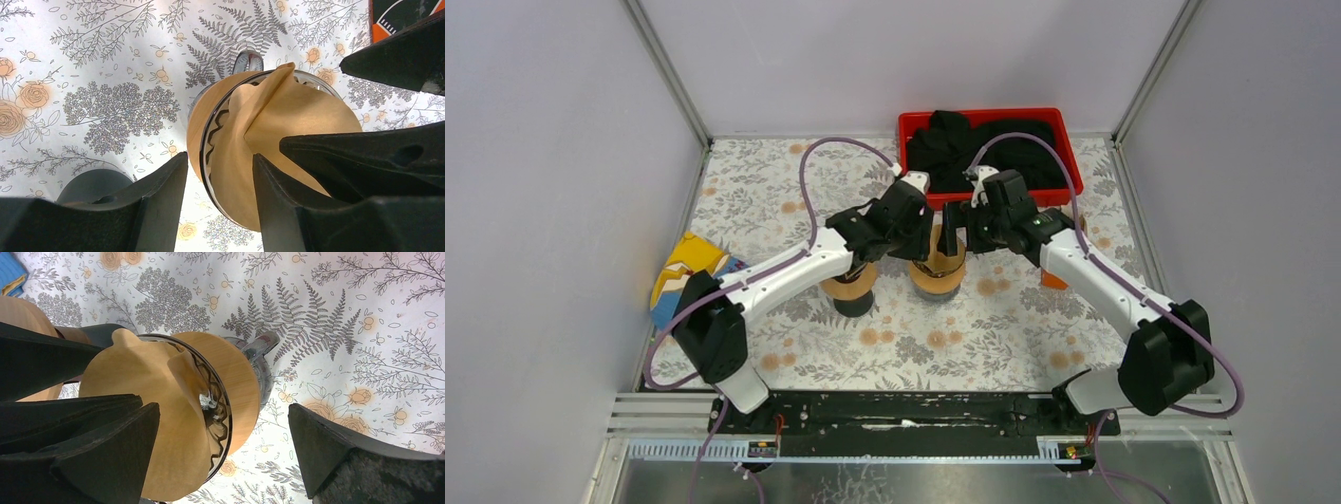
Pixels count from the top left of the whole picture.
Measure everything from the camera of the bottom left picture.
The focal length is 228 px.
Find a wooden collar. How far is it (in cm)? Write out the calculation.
Position in the image: (239, 383)
Edges: (203, 333), (250, 433)
Size in pixels = sqrt((250 - 203)^2 + (433 - 333)^2) = 110 px
Physical size: about 9.3 cm
Depth = focal length * physical size / size in pixels = 228 * 9.3 / 110 = 19.3 cm
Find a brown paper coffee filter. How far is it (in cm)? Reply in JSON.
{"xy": [141, 378], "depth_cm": 14.2}
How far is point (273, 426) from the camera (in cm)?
29.4
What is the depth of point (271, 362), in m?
0.283
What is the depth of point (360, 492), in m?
0.071
